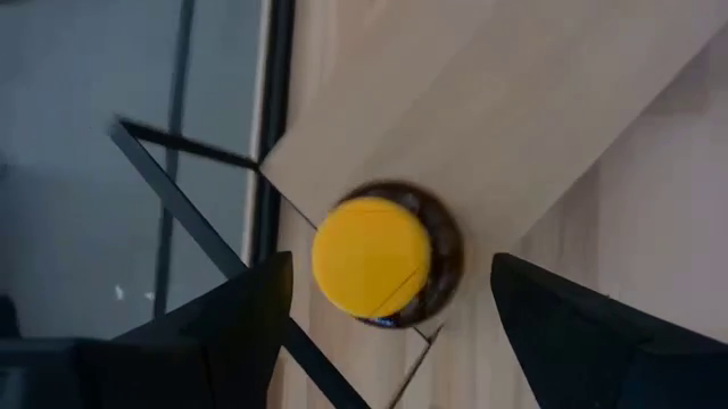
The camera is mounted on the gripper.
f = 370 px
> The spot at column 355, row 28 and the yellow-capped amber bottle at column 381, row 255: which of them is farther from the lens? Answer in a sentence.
Comparing how far the spot at column 355, row 28 and the yellow-capped amber bottle at column 381, row 255 are from the camera, the farther is the spot at column 355, row 28.
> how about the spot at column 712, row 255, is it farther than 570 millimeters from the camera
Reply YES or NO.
NO
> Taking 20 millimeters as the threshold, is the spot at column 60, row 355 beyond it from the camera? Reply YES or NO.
YES
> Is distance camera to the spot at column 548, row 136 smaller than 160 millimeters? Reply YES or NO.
NO
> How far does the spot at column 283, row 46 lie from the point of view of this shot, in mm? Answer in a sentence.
As far as I can tell, the spot at column 283, row 46 is 367 millimeters from the camera.
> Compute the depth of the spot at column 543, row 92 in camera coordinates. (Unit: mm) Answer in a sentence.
Looking through the camera, the spot at column 543, row 92 is about 248 millimeters away.
